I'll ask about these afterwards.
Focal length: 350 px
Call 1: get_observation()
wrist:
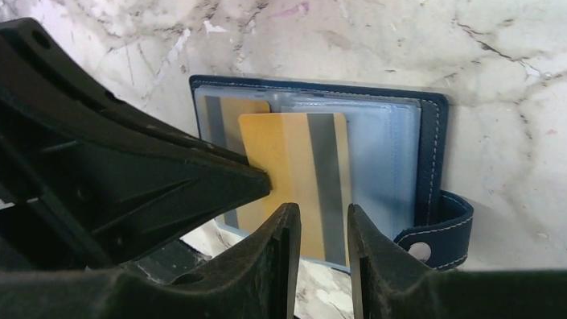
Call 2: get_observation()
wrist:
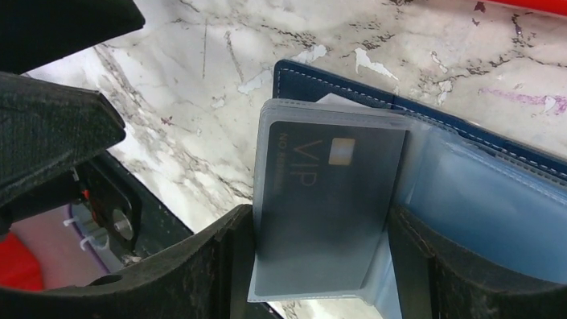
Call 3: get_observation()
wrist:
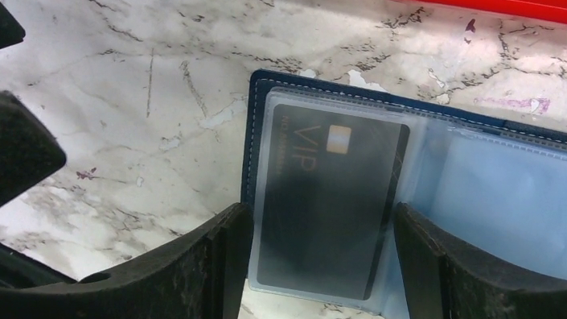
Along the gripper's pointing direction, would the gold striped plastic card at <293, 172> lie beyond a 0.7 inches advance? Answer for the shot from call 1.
Yes.
